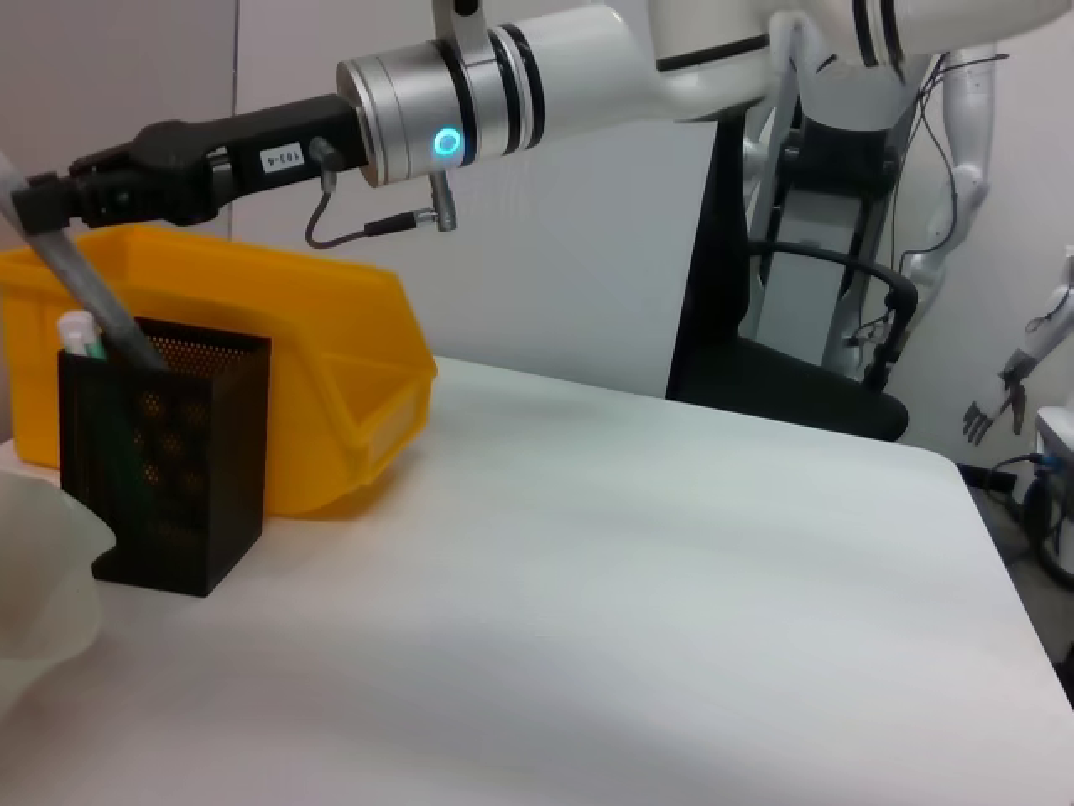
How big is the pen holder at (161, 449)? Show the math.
Physical span ≈ 13.1 cm
Opposite edges: (154, 588), (166, 323)
Span in the image = √((166 - 154)² + (588 - 323)²) = 265 px
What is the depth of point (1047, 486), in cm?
251.2
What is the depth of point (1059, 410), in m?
2.670
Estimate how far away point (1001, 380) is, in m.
2.341
